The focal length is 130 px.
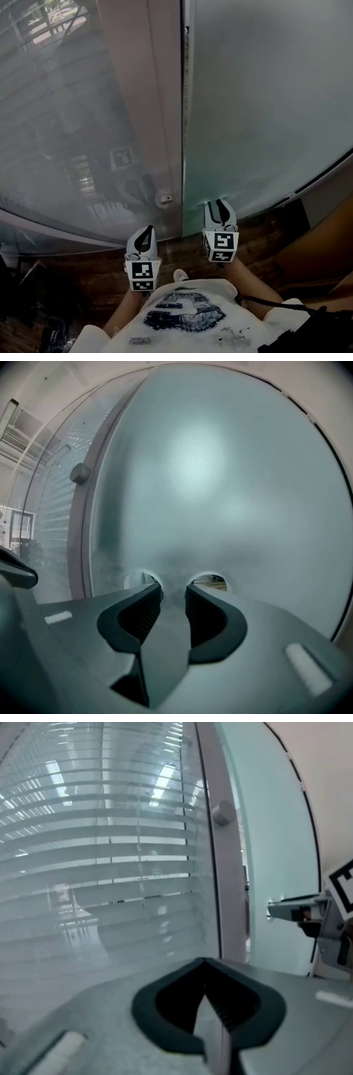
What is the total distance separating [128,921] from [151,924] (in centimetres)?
2.4

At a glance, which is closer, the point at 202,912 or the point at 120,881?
the point at 120,881

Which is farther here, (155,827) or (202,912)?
(202,912)

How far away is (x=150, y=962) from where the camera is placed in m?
0.15

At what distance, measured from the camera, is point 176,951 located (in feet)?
0.49

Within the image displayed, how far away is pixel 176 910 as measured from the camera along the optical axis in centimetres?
14.4

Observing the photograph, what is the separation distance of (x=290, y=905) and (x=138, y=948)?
222mm

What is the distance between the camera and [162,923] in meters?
0.14

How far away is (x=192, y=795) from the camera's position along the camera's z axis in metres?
0.14

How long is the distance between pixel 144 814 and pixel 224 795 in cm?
10.9

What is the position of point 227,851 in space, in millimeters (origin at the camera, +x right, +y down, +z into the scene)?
(61, -58, 140)

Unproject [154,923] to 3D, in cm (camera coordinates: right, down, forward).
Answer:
(-2.4, 2.6, 13.7)

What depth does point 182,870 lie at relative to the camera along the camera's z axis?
0.14 metres

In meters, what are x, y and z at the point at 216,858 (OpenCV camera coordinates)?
(0.045, -0.046, 0.136)

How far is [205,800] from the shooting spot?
0.433 feet

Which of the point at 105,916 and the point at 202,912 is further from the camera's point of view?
the point at 202,912

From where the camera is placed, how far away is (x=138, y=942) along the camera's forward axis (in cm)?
13.2

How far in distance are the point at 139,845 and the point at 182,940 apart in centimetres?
11.7

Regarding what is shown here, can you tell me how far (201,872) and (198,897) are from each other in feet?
0.10

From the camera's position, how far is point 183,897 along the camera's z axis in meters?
0.15

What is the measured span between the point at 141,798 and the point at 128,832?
43mm
